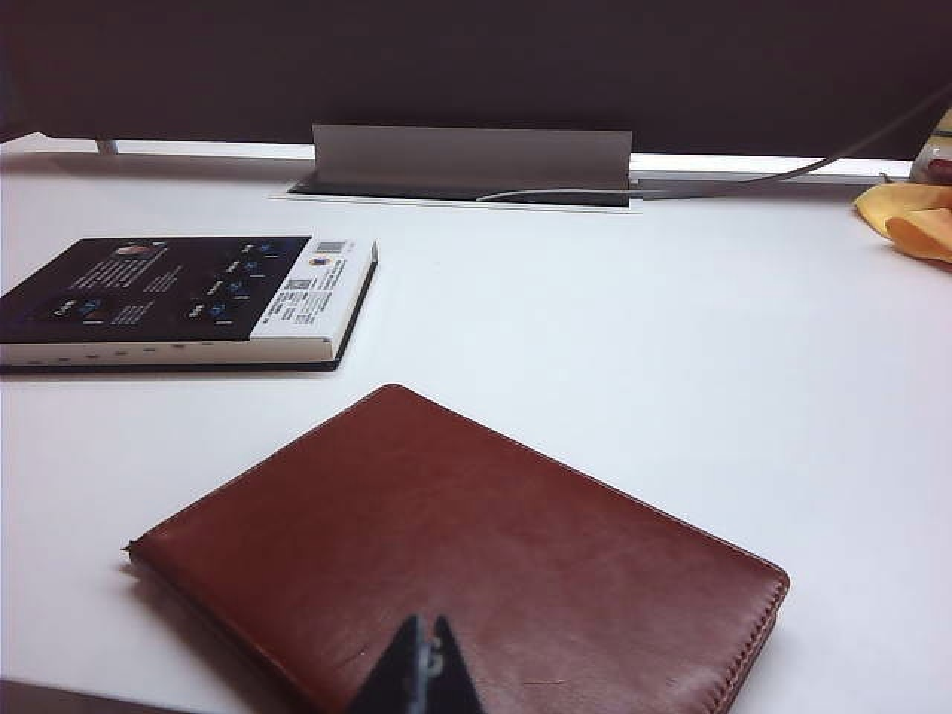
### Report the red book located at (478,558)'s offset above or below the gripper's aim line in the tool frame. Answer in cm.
down: 12.2

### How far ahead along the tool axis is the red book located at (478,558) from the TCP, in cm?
12.0

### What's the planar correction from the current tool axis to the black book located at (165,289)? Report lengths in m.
left: 0.222, then down: 0.128

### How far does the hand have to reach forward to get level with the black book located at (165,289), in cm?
36.4

